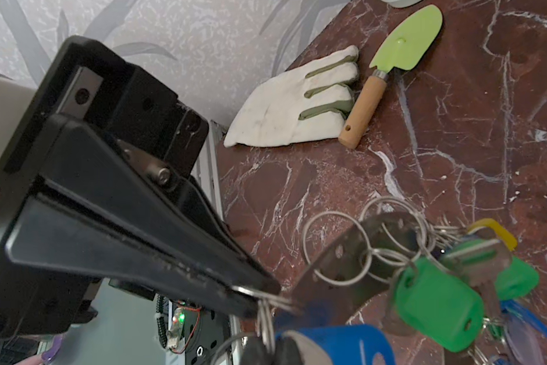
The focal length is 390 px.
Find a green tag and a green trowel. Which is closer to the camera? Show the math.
Green tag: at (457, 311), depth ≈ 14.0 cm
Green trowel: at (410, 40), depth ≈ 45.7 cm
Compare the depths: 14.0 < 45.7
Closer: green tag
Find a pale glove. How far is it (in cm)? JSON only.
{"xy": [298, 107], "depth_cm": 54.4}
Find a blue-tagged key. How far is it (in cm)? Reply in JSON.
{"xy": [356, 346], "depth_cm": 12.1}
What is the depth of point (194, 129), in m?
0.183
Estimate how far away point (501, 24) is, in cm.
38.6
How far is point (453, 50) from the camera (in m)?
0.412
